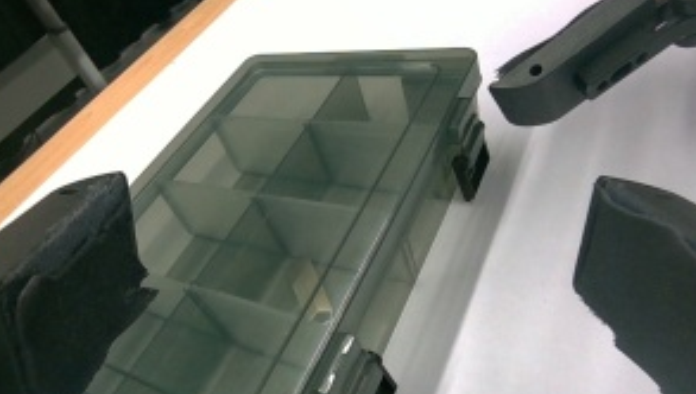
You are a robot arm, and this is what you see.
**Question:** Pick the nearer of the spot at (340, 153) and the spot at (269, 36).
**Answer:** The spot at (340, 153) is closest.

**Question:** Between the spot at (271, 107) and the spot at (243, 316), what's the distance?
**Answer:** Best guess: 0.130 meters.

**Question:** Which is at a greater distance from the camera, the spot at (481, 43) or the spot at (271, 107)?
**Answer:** Farther: the spot at (481, 43)

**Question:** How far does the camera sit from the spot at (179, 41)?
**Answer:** Somewhere near 0.531 meters.

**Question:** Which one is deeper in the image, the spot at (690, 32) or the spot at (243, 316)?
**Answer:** My answer is the spot at (243, 316).

